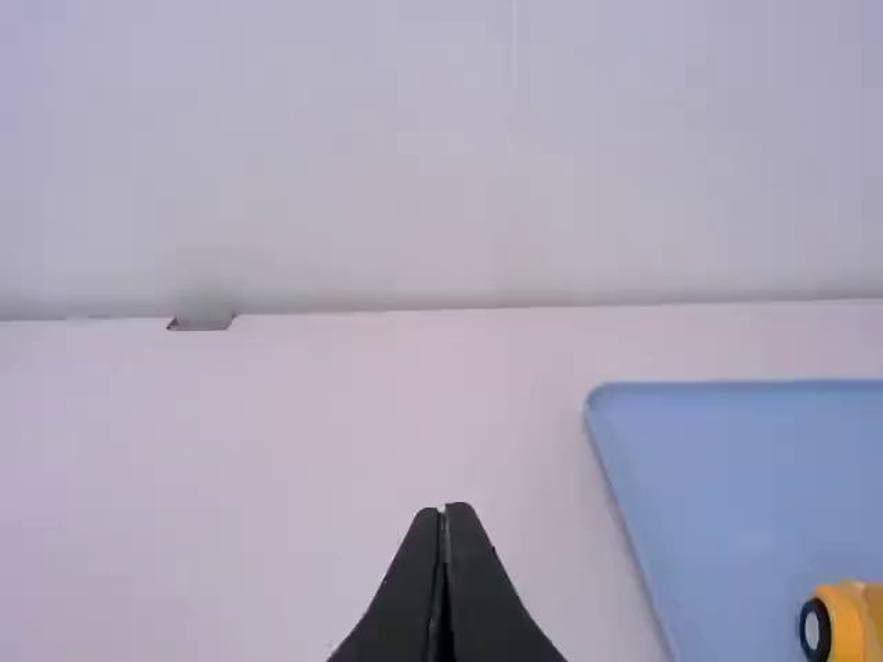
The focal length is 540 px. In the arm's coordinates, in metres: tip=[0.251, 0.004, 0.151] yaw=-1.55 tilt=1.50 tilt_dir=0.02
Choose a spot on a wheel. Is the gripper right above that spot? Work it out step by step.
Wheel: pixel (816, 632)
Going straight down, the gripper lands: below the picture
Offset right in the picture ≈ 0.180 m
Offset up in the picture ≈ 0.090 m
Picture right, in the arm's axes = (cos(yaw), sin(yaw)) = (cos(-1.55), sin(-1.55)) = (0.021, -1.000)
Picture up, in the arm's axes = (-sin(yaw), cos(yaw)) = (1.000, 0.021)
Move = offset right × picture right + offset up × picture up = 0.180 × (0.021, -1.000) + 0.090 × (1.000, 0.021) = (0.094, -0.178) m
Goal = tip + move = (0.251, 0.004) + (0.094, -0.178) = (0.345, -0.174) m
Length of the move = √(0.094² + (-0.178)²) = 0.201 m
Lined up (within 0.02 m)? 0.201 ≥ 0.02, so no
